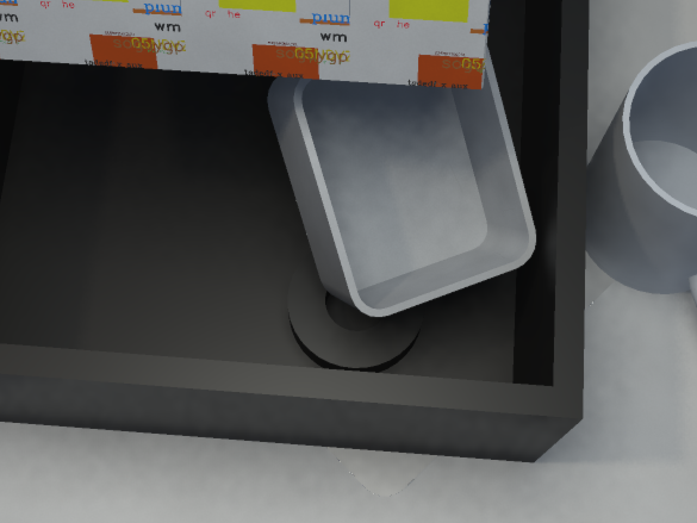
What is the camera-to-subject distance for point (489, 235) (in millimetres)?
577

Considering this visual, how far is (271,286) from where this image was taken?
613 millimetres

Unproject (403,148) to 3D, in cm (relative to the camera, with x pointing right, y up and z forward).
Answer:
(2.6, 5.4, 56.2)

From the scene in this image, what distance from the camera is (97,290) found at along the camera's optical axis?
2.005 feet

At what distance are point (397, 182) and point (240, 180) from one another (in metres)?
0.106

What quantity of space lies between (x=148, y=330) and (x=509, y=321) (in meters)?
0.187

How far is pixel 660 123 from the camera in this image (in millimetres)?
621

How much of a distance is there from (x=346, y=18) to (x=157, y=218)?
22.3 cm

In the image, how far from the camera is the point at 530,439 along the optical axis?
528 millimetres

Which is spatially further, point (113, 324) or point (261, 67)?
point (113, 324)

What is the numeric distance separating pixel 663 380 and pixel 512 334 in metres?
0.081

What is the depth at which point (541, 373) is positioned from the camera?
51.2 centimetres

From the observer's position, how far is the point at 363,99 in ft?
1.817

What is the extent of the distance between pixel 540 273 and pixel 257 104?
198 millimetres

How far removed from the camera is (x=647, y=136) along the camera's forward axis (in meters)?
0.636

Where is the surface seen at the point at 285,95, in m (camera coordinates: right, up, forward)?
(-0.027, 0.072, 0.510)

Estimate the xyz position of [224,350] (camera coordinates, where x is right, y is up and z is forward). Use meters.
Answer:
(-0.063, -0.046, 0.602)

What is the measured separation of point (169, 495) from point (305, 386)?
0.142m

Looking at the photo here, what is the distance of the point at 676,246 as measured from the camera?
0.551 m
